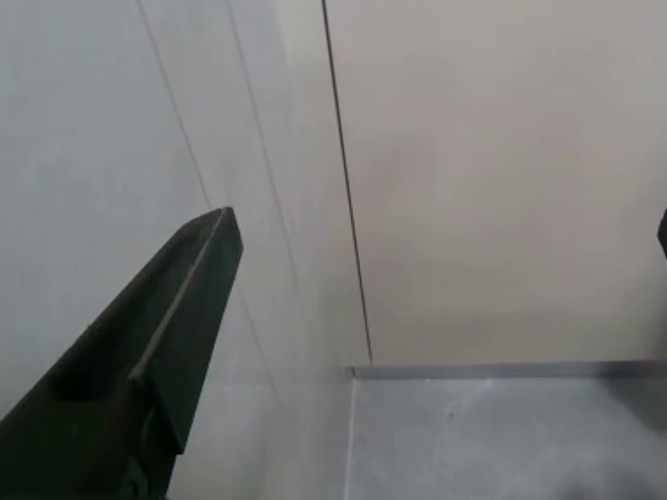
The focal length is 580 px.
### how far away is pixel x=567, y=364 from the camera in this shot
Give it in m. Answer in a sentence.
Its depth is about 0.746 m.

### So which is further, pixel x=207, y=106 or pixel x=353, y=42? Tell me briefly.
Pixel x=353, y=42, by depth.

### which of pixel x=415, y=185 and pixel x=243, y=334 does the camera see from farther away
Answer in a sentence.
My answer is pixel x=415, y=185.

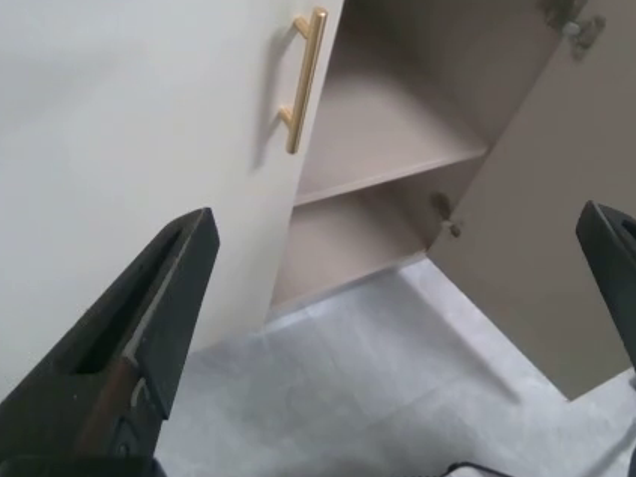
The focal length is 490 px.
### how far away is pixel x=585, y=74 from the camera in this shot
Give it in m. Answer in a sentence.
Its depth is about 0.621 m.

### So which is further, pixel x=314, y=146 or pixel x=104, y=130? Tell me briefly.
Pixel x=314, y=146, by depth.

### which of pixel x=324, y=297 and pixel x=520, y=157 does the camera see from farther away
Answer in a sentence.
My answer is pixel x=324, y=297.

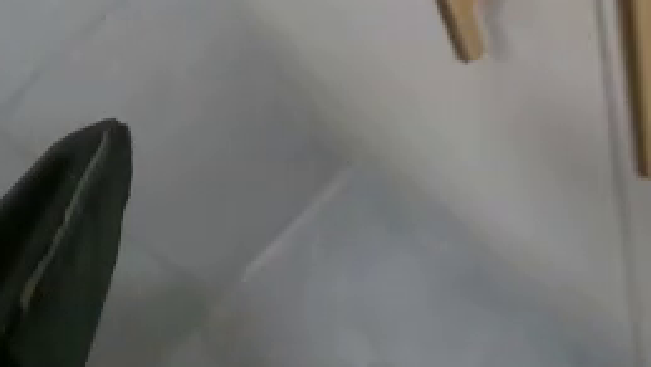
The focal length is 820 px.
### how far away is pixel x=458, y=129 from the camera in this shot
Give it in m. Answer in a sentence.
Its depth is about 0.488 m.

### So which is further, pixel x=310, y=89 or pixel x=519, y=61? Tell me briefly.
Pixel x=310, y=89, by depth.

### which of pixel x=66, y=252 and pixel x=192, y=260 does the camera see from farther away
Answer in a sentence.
My answer is pixel x=192, y=260.

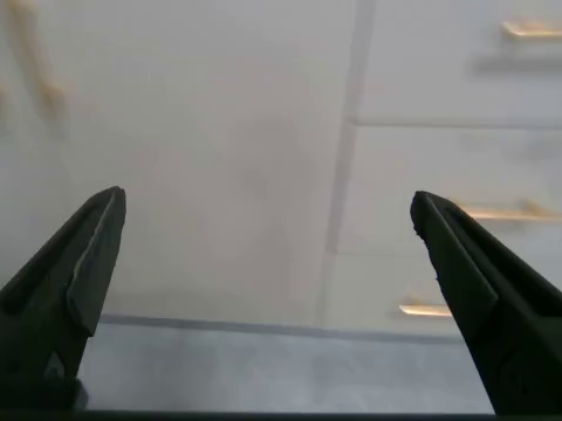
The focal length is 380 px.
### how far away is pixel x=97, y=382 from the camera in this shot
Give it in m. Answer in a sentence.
Its depth is about 0.698 m.

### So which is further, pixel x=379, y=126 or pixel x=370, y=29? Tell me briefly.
Pixel x=379, y=126, by depth.

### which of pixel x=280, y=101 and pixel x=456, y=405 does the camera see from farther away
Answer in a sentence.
My answer is pixel x=456, y=405.

